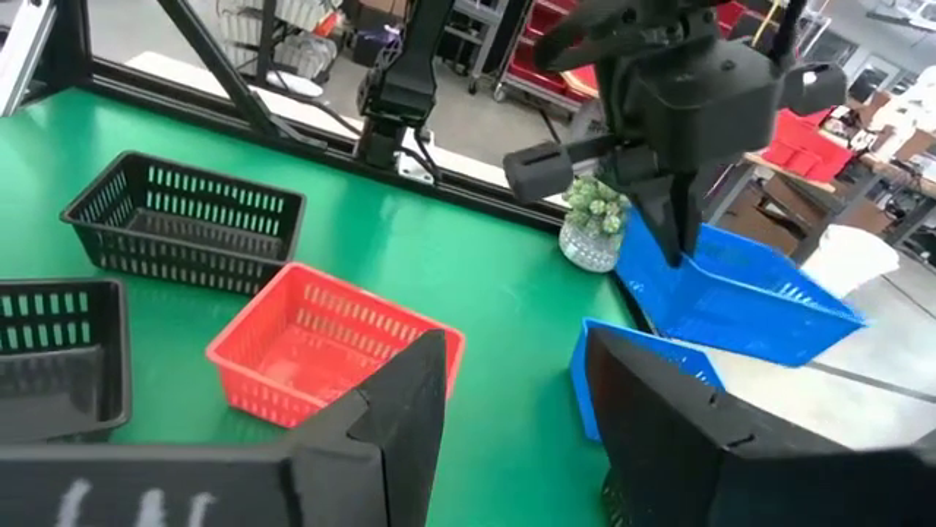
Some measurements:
[request] Compared with the blue basket at pixel (736, 302), is the black basket at pixel (177, 224) on the right or the left in the picture?
[reply] left
[request] Is the red basket at pixel (316, 334) currently to the right of your hand? Yes or no?
[reply] no
[request] Taking the red basket at pixel (316, 334) as the starting point, is the black basket at pixel (177, 224) up or down in the frame?
[reply] up
